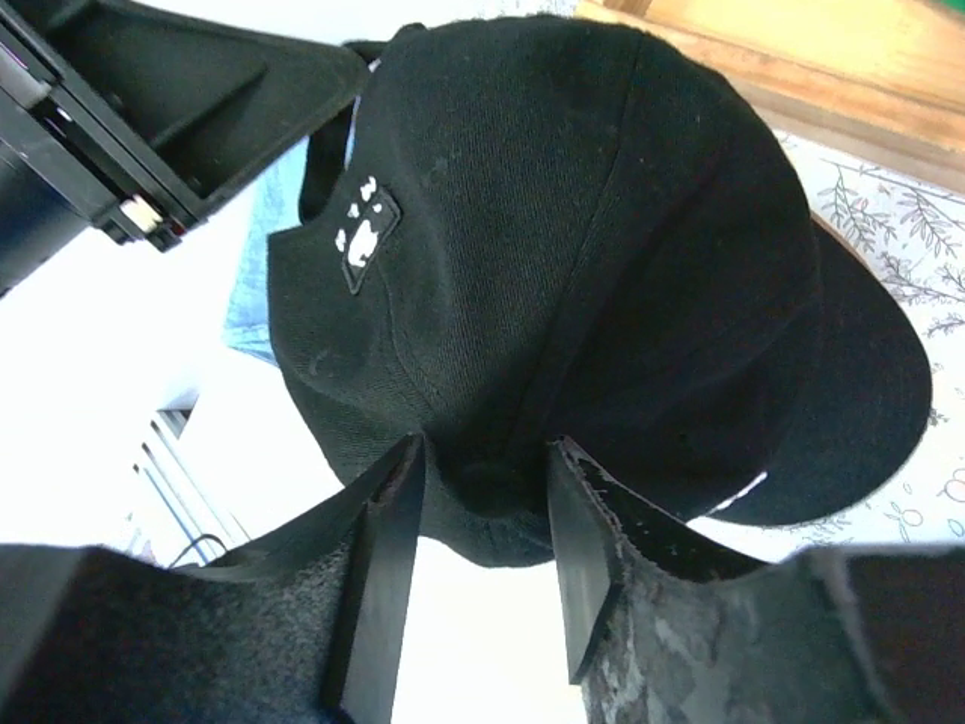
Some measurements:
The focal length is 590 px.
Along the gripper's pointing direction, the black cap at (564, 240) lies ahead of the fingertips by 4.3 centimeters.
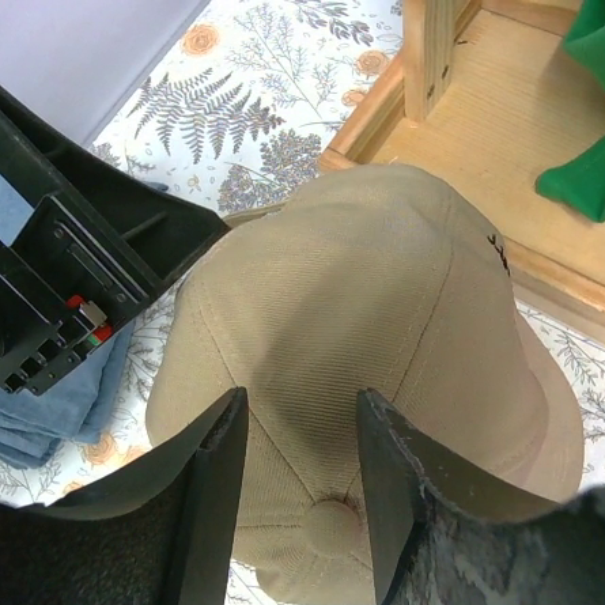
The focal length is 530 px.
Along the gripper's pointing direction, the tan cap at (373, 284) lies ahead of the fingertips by 3.1 centimeters.
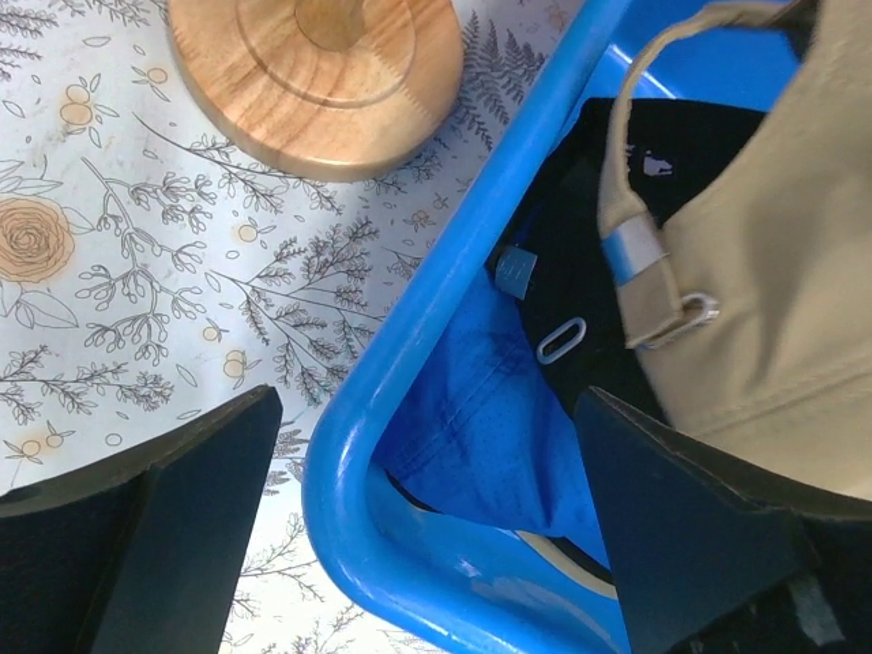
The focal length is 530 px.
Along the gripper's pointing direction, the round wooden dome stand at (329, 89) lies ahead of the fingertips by 18.4 centimeters.
